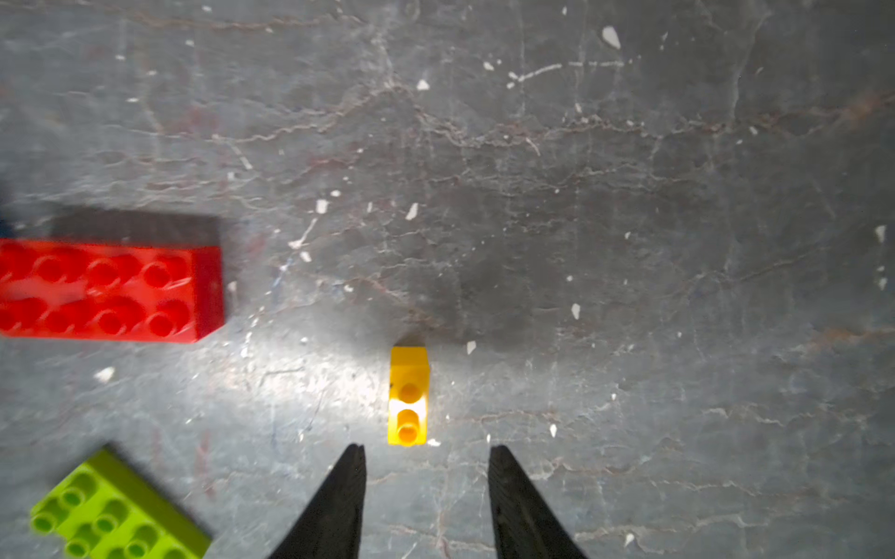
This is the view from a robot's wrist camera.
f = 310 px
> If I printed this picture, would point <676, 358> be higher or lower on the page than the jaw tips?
higher
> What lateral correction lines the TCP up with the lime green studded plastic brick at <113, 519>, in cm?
13.2cm left
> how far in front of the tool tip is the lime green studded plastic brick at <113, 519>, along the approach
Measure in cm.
1.0cm
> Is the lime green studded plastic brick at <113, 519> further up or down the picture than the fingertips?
down
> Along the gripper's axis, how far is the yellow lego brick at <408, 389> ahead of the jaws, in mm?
26mm
